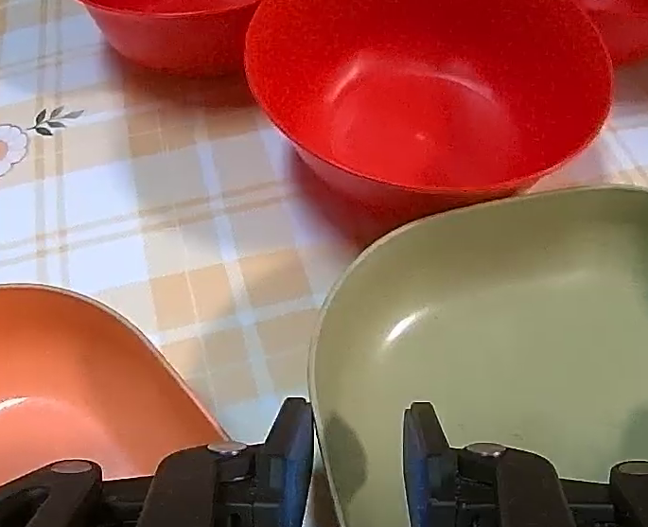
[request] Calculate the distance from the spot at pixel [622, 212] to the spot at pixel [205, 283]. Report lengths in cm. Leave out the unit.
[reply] 12.7
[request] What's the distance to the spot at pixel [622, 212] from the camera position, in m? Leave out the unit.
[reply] 0.203
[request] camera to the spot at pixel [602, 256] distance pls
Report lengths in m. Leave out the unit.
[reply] 0.210
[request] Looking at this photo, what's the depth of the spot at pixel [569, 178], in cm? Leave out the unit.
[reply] 23.7
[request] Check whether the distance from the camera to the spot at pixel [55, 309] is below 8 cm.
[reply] no
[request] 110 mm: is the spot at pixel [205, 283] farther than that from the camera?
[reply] yes
